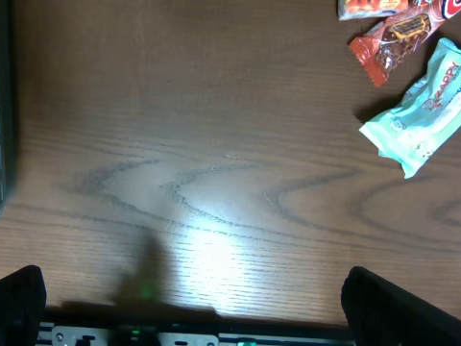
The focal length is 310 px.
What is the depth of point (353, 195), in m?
0.35
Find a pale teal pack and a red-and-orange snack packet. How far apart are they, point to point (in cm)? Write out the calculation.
Pale teal pack: pixel (408, 131), depth ≈ 29.2 cm
Red-and-orange snack packet: pixel (380, 48), depth ≈ 29.5 cm
Gap across the image ≈ 8.3 cm
Depth gap = 29.5 - 29.2 = 0.3 cm
Distance = √(gap across the image² + depth gap²) = √(8.3² + 0.3²) = 8.3 cm
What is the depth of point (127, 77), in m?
0.32
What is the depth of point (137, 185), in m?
0.35
